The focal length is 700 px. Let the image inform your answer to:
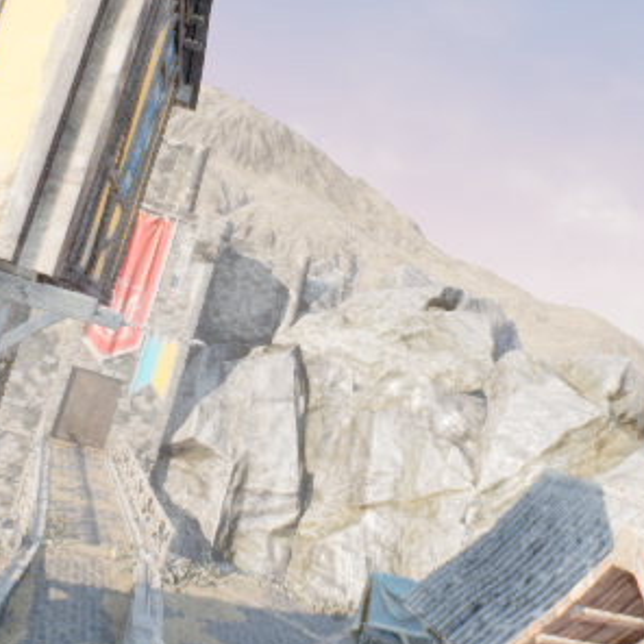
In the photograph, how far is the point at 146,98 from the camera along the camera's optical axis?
6348mm

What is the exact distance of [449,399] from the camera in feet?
128

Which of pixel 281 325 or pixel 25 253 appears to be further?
pixel 281 325

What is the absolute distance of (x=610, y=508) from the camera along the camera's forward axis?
13.0m

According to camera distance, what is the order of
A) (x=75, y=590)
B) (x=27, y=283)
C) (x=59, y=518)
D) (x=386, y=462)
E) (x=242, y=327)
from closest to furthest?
(x=27, y=283) < (x=75, y=590) < (x=59, y=518) < (x=386, y=462) < (x=242, y=327)

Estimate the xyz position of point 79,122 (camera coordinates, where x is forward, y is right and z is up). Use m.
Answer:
(4.73, -1.75, 1.43)

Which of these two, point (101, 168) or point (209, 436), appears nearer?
point (101, 168)

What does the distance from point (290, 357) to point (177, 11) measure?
36866mm

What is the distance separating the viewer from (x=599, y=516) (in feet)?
42.4

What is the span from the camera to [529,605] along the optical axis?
474 inches

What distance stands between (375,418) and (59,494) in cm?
1806

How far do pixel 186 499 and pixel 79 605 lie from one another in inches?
827

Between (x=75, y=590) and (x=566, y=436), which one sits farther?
(x=566, y=436)

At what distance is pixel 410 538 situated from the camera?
115ft

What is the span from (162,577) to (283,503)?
17818mm

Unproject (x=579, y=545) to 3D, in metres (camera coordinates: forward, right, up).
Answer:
(12.68, 4.26, -3.68)

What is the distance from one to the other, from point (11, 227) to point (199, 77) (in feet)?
17.2

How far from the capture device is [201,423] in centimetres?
4060

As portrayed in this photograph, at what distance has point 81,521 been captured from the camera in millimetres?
24028

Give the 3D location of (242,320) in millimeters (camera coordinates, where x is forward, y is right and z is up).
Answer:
(44506, -5295, 223)

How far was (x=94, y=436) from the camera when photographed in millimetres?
38591

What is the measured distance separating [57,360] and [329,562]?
701 inches

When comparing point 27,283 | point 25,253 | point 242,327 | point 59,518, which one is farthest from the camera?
point 242,327
